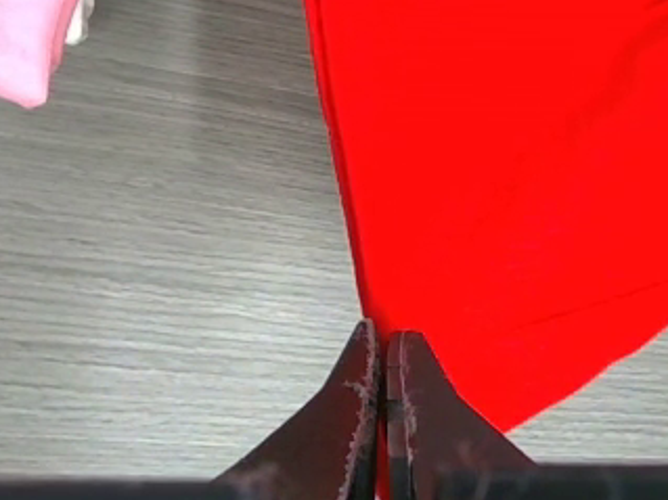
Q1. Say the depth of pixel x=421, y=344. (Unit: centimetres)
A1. The depth is 13.2 centimetres.

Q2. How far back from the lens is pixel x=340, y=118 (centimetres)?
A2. 28.5 centimetres, roughly.

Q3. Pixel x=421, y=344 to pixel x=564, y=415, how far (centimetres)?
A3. Just about 22.4 centimetres.

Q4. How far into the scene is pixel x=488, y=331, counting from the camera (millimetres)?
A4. I'd say 309 millimetres.

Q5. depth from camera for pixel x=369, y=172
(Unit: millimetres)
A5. Roughly 289 millimetres.

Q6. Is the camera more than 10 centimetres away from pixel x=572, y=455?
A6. Yes

